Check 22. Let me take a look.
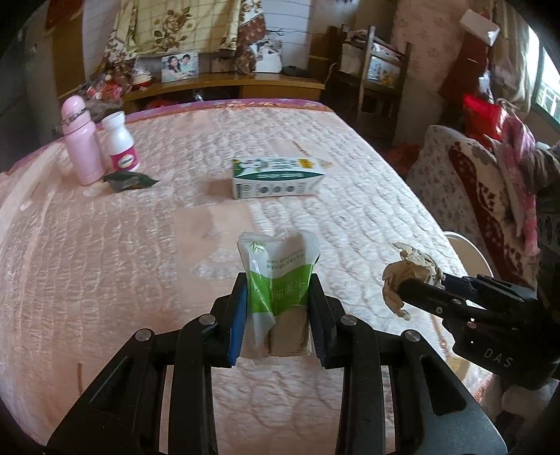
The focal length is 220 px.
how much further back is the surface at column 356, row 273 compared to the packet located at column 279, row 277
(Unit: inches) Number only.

4.4

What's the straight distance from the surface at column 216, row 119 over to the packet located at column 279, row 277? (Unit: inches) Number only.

19.2

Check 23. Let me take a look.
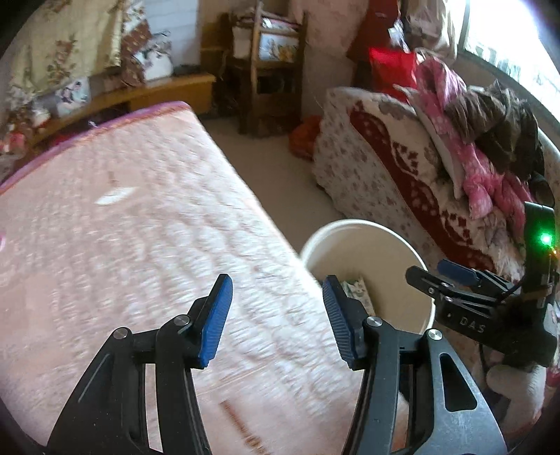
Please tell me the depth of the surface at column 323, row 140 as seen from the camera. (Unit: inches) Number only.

33.3

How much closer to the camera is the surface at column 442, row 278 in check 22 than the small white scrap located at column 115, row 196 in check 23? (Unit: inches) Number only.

4.6

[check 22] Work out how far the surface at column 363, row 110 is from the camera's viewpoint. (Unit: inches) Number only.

48.2

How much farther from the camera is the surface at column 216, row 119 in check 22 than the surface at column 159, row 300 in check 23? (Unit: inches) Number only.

11.7

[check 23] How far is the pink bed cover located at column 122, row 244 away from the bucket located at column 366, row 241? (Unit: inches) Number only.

16.5

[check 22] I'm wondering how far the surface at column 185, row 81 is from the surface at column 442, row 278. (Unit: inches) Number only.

60.6

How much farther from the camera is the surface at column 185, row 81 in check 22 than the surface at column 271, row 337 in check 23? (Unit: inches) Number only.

35.1

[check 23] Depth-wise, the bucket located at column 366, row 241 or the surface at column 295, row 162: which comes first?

bucket located at column 366, row 241

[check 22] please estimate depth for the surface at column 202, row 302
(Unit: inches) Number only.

7.3

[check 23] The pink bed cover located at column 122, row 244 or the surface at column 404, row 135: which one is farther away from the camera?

surface at column 404, row 135

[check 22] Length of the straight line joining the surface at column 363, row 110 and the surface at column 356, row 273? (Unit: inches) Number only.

55.4

